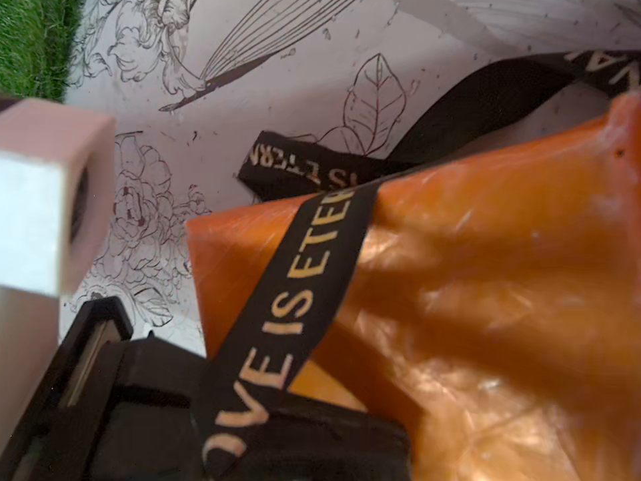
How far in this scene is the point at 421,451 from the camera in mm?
134

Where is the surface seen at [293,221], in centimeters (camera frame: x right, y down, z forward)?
(-0.9, -0.6, 13.2)

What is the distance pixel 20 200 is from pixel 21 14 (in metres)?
0.382

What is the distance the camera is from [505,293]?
12.3 centimetres

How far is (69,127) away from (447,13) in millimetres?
172

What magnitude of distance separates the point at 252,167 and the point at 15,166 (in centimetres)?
18.0

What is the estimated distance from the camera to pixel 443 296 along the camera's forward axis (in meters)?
0.129

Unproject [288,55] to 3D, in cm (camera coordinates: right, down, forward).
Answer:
(-1.9, -9.2, 24.0)

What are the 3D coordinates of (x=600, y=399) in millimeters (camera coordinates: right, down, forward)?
(57, 31, 116)

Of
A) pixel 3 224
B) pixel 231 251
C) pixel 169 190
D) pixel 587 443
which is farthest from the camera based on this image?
pixel 169 190

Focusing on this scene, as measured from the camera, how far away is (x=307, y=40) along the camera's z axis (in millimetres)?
235

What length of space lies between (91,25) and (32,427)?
33.0cm

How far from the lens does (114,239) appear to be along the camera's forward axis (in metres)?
0.326

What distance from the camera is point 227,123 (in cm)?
26.4

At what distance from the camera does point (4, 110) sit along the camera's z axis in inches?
2.97

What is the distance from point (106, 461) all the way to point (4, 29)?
0.415 meters

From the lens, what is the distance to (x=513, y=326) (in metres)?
0.122

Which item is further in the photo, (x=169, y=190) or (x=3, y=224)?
(x=169, y=190)

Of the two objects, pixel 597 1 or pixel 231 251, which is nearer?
pixel 231 251

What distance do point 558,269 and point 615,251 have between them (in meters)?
0.010

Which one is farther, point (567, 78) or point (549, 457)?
point (567, 78)

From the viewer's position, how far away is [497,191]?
11.9 cm

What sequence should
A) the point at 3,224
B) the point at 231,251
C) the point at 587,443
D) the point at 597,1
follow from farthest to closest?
the point at 597,1, the point at 231,251, the point at 587,443, the point at 3,224
